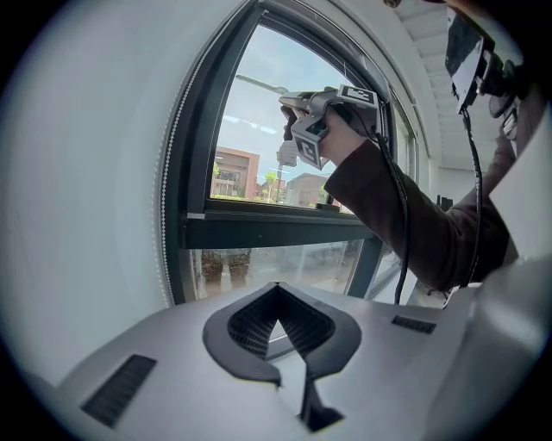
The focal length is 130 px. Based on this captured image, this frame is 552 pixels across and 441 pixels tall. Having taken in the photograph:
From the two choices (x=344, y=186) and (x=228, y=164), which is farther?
(x=228, y=164)

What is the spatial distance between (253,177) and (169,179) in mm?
212

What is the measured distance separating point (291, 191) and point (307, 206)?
0.08 metres

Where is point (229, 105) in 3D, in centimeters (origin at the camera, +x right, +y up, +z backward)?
(-12.2, 30.4, -27.0)

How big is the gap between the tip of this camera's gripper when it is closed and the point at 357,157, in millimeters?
185

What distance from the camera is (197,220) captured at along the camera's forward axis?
239 mm

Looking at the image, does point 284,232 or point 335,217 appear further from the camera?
point 335,217

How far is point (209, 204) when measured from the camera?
0.26m

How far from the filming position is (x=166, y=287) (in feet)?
0.60

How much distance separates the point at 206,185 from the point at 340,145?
252mm

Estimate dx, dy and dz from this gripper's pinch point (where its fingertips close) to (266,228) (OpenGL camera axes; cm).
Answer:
(-3.2, 3.1, -20.3)

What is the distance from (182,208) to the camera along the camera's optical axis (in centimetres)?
21.1

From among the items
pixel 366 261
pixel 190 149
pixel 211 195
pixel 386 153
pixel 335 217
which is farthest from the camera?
pixel 366 261

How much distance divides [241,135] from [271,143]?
0.09 m

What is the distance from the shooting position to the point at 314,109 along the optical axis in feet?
0.54

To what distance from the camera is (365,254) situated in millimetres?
693

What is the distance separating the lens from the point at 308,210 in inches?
14.85

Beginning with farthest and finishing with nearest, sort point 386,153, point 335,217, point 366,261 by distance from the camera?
1. point 366,261
2. point 335,217
3. point 386,153

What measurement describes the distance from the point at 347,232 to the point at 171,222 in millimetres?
540

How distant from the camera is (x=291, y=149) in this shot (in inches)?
8.98

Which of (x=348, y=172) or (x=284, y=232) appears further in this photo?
(x=284, y=232)

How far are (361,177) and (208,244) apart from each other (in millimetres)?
305

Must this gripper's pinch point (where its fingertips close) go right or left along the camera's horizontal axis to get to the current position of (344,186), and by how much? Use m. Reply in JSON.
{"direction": "right", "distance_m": 0.091}

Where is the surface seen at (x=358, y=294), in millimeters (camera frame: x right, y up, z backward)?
(537, -489, -698)

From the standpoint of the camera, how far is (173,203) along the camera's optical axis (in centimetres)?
17.7

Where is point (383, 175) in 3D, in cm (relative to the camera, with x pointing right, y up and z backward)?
(15.1, 6.2, -14.8)

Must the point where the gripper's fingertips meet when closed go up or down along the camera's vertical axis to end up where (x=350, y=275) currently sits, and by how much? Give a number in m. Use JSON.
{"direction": "down", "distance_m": 0.311}
